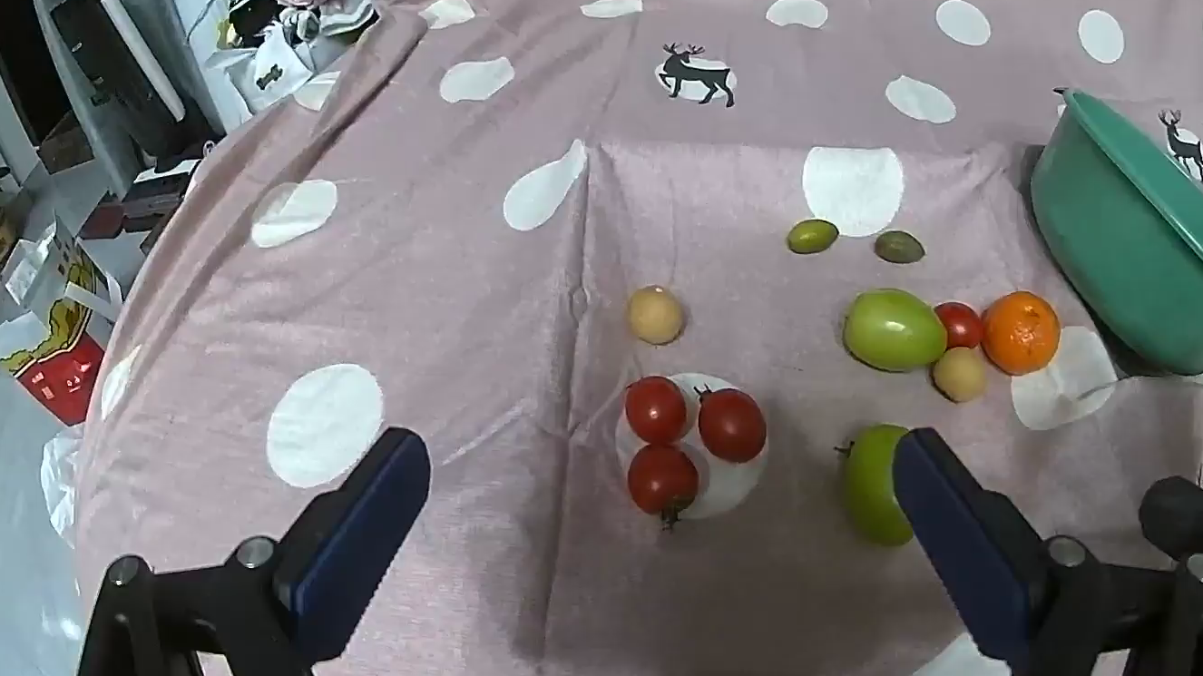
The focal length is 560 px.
If this photo were mirrored horizontally, would the small red tomato at (734, 428) appear to the right or left of the small tan fruit at (961, 371)?
right
Hooking the green fruit at (890, 330) and towing it rightward across the picture would take it which way, away from the centre or toward the centre?
away from the centre
